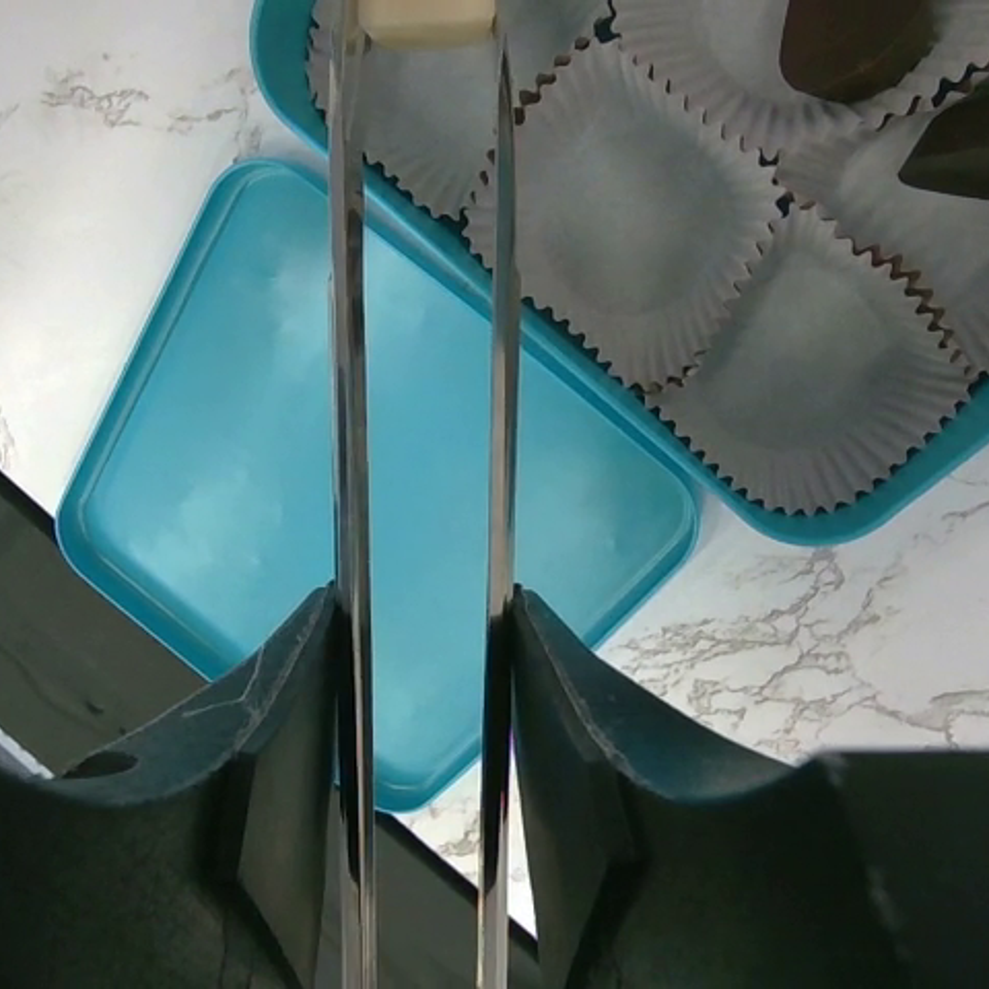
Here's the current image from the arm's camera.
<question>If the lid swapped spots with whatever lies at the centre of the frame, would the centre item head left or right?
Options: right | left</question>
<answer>left</answer>
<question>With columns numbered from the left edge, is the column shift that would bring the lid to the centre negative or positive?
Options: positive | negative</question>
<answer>positive</answer>
